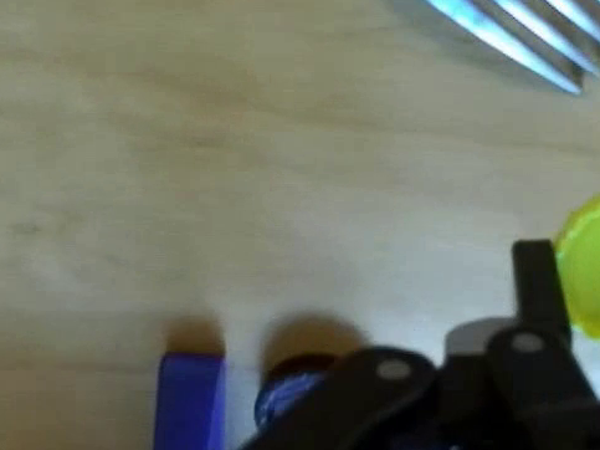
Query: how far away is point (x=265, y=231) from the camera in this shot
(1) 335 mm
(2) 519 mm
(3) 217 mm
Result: 3
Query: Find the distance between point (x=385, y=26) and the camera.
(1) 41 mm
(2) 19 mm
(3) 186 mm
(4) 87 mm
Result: 3
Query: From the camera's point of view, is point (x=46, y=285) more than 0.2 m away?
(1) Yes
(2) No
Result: 1
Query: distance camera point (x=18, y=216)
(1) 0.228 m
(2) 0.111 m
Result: 1
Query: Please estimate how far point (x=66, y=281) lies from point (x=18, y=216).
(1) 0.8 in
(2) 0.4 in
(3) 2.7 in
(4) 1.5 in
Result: 1
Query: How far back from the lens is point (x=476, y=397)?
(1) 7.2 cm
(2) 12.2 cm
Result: 2
